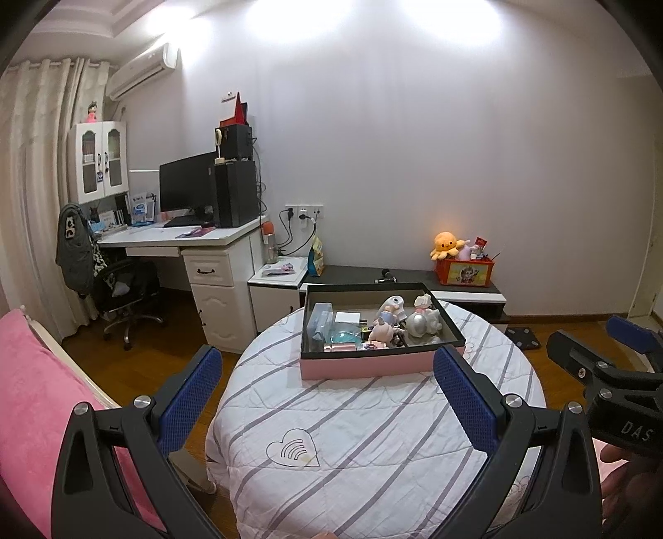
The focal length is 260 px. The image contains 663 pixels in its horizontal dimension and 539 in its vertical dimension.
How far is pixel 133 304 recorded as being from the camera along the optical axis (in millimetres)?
1543

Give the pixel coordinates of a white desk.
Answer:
[174,239]

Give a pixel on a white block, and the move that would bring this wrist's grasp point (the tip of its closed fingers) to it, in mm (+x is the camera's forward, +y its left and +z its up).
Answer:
(347, 318), offset (380, -44, -57)

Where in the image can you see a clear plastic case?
(321,317)

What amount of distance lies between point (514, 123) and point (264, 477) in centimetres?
194.3

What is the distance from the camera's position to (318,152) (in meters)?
1.414

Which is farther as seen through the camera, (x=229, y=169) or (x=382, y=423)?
(x=229, y=169)

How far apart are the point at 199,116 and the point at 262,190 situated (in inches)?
31.08

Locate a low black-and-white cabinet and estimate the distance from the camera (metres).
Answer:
(468, 297), 1.228 metres

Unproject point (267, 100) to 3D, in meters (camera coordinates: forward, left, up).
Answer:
(1.322, 0.368, 1.092)

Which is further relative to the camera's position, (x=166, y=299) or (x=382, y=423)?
(x=166, y=299)

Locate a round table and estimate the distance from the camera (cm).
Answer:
(352, 435), 28.7 cm

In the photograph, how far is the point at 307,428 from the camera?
301 millimetres

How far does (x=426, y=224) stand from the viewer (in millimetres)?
1460

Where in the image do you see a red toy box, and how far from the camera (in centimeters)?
(464, 272), 131.5 centimeters

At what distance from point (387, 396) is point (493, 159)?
5.103 ft

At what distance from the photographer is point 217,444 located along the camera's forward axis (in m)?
0.299

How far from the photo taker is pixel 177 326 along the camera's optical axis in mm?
1673

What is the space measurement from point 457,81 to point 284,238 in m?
1.536

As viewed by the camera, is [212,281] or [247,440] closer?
[247,440]

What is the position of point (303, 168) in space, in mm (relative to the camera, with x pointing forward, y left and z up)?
(1466, 137, 639)

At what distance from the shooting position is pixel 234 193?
1287 millimetres

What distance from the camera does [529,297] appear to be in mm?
1472
